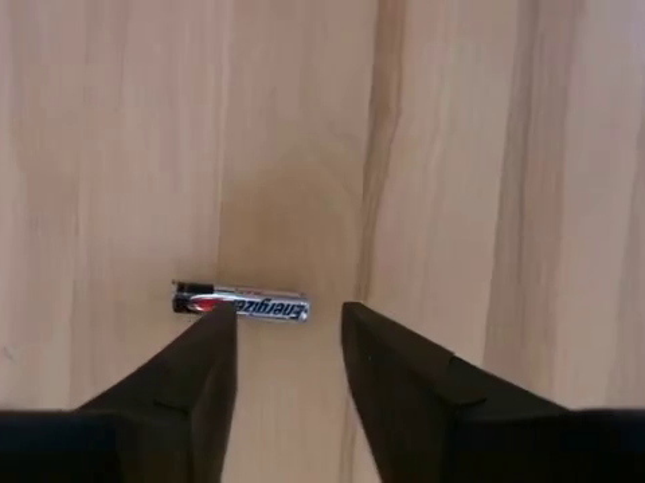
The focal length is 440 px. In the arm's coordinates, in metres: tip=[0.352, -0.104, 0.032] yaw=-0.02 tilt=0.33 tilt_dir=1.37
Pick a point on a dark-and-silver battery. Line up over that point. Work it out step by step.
Dark-and-silver battery: at (262, 303)
Going straight down, the gripper lands at: (285, 303)
Error right in the image: about -0.008 m
Error up in the image: about 0.000 m
Image right, in the arm's axes = (cos(yaw), sin(yaw)) = (cos(-0.02), sin(-0.02)) = (1.000, -0.020)
Image up, in the arm's axes = (-sin(yaw), cos(yaw)) = (0.020, 1.000)
Move = error right * image right + error up * image up = -0.008 * (1.000, -0.020) + 0.000 * (0.020, 1.000) = (-0.008, 0.000) m
Target = tip + move = (0.352, -0.104) + (-0.008, 0.000) = (0.344, -0.104) m
Length of the move = sqrt((-0.008)^2 + 0.000^2) = 0.008 m
Lined up already (within 0.02 m)? 0.008 < 0.02, so yes
